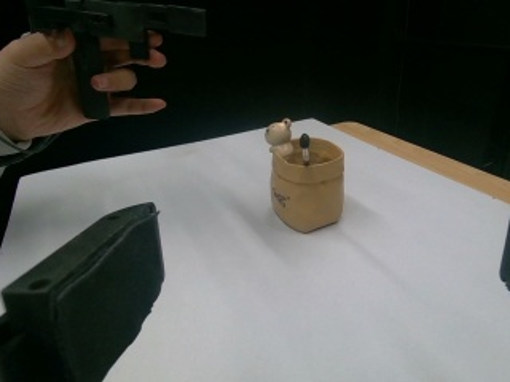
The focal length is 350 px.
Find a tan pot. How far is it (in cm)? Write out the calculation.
Pixel: (308, 187)
Endpoints: (271, 185), (343, 185)
Size in the image = 343 - 271 = 72 px
Actual size ~ 7.3 cm
Depth = focal length * actual size / size in the image = 350 * 7.3 / 72 = 35.5 cm
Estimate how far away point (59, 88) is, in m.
0.322
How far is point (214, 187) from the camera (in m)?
0.453
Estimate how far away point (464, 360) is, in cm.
22.7
